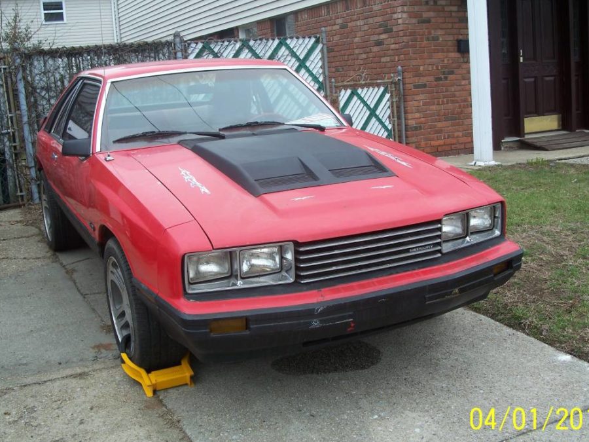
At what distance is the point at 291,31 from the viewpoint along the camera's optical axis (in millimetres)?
12844

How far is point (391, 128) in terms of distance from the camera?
10.2 m

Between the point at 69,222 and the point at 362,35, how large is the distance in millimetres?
6254

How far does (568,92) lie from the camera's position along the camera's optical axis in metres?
11.5

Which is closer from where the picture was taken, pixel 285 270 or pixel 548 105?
pixel 285 270

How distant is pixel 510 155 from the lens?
10135mm

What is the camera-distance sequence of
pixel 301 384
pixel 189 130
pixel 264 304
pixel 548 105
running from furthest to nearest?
pixel 548 105
pixel 189 130
pixel 301 384
pixel 264 304

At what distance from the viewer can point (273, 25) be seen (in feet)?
44.4

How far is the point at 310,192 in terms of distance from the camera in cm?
323

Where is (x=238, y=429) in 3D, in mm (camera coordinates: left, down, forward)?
(250, 932, 3083)

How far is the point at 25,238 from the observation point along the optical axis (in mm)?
7013

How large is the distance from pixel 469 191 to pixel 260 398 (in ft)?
4.80

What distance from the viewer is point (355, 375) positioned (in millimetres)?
3564

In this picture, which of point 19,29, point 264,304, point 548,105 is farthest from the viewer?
point 19,29

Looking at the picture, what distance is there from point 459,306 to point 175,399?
1.46 metres

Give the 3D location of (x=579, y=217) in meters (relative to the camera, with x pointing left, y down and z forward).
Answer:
(-2.46, -0.03, 5.94)

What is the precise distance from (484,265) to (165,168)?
5.52 ft

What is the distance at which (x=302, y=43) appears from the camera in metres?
10.3

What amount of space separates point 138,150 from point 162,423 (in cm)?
162

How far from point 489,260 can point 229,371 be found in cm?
147

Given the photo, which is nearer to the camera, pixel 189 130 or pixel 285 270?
pixel 285 270

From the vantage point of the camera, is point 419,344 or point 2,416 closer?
point 2,416

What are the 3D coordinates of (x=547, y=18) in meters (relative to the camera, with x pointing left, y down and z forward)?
(-4.13, -3.31, 11.26)
